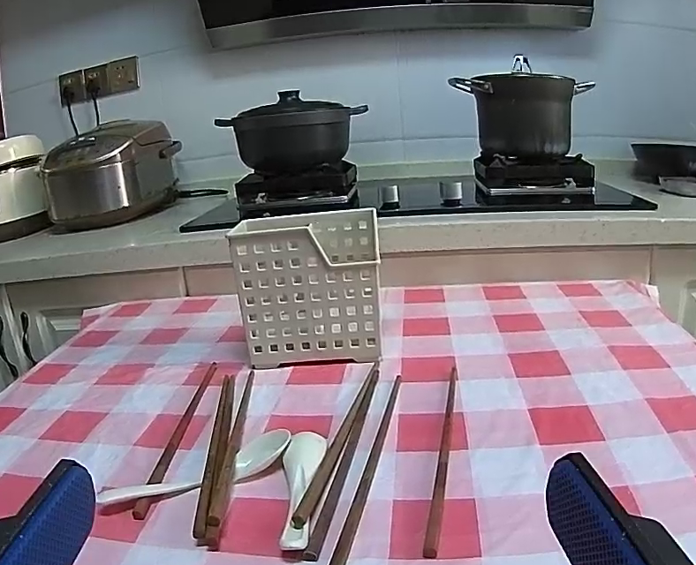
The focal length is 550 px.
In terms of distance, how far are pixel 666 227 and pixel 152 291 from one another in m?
0.820

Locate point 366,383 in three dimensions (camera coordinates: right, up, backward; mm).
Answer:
(18, -96, -516)

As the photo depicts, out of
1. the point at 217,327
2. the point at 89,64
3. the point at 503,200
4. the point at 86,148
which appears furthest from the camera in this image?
the point at 89,64

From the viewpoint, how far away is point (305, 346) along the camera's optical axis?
56.6 centimetres

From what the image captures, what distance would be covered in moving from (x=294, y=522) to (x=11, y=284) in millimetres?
826

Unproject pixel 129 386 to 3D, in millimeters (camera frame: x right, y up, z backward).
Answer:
(-237, -111, -551)

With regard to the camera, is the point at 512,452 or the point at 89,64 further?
the point at 89,64

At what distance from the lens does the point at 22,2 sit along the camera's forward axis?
4.171ft

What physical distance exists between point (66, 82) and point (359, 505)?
146.7cm

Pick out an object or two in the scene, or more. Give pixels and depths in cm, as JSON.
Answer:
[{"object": "red-checked tablecloth", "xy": [584, 418], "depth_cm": 42.1}, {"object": "white lattice utensil holder", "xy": [307, 289], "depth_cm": 54.5}]

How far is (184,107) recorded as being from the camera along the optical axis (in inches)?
52.84

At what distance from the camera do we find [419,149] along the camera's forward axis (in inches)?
52.29

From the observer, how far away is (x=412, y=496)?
35.3 centimetres

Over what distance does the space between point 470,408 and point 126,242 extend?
2.140ft

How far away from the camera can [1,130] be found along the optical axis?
4.525 feet

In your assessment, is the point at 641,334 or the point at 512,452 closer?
the point at 512,452

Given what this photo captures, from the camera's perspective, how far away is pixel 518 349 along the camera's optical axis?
56.8 centimetres

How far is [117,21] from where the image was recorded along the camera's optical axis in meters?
1.280
